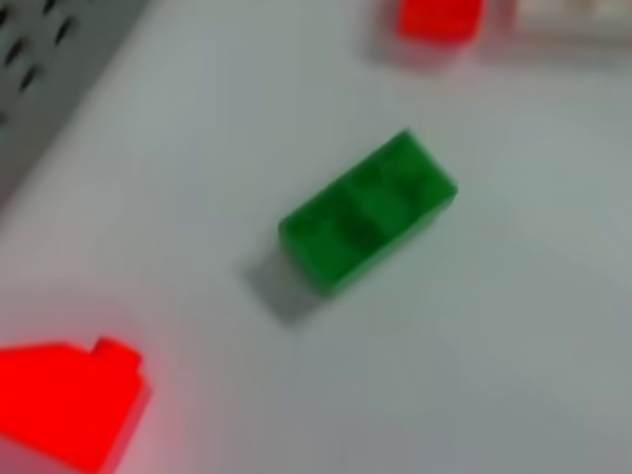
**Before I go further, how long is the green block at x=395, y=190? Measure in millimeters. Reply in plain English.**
From one end to the other, the green block at x=395, y=190 is roughly 32 mm.

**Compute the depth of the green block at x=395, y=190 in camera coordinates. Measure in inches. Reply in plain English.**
The depth of the green block at x=395, y=190 is 8.9 in.

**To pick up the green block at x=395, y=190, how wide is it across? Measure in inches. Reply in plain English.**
A gripper closing on the green block at x=395, y=190 needs an opening of about 0.6 in.

